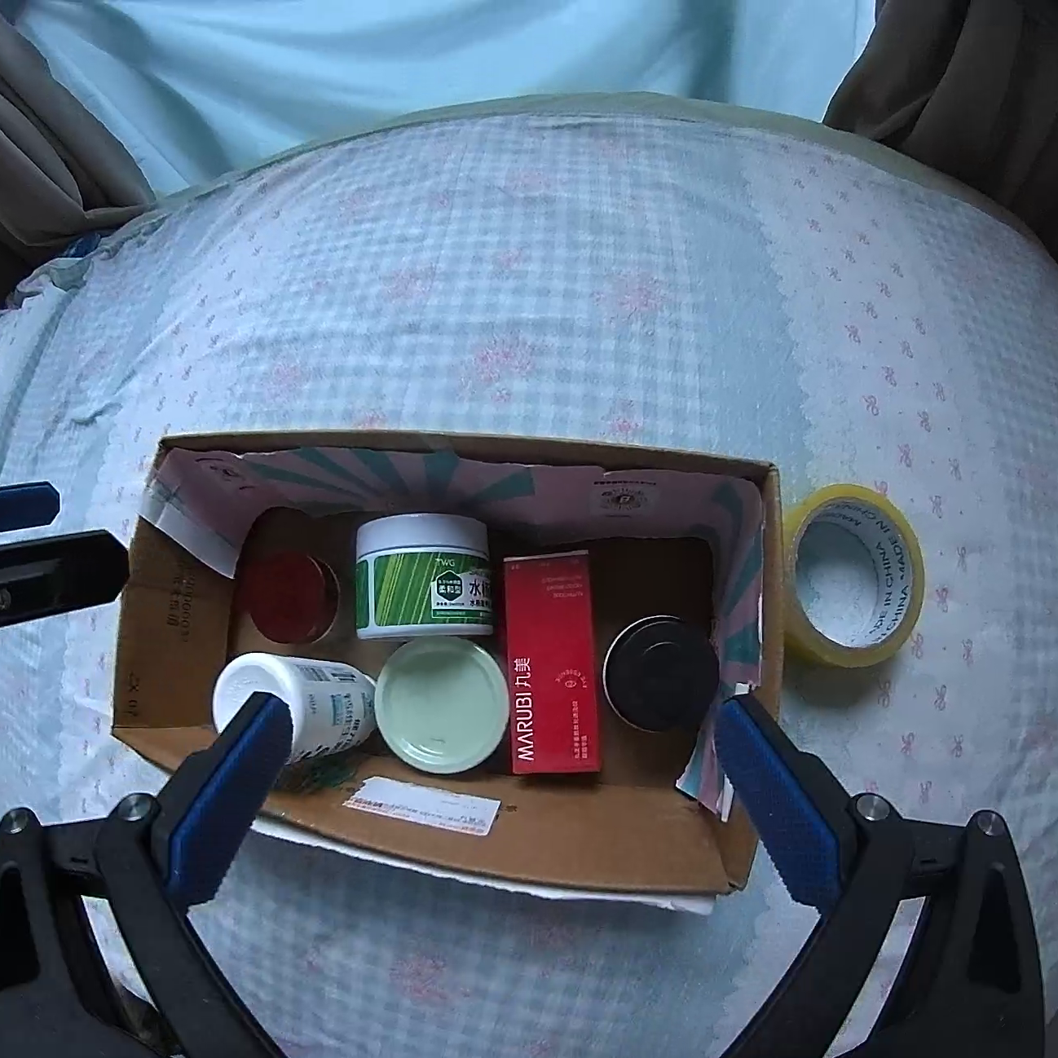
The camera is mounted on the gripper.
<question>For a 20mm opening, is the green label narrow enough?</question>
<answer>no</answer>
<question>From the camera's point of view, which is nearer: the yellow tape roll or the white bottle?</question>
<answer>the white bottle</answer>
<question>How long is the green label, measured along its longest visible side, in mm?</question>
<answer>56mm</answer>
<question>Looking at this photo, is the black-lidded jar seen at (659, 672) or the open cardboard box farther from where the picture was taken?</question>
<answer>the open cardboard box</answer>
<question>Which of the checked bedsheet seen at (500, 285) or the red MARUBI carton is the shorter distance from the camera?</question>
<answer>the red MARUBI carton</answer>
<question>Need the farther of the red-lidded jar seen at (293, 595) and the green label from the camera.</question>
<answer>the red-lidded jar</answer>
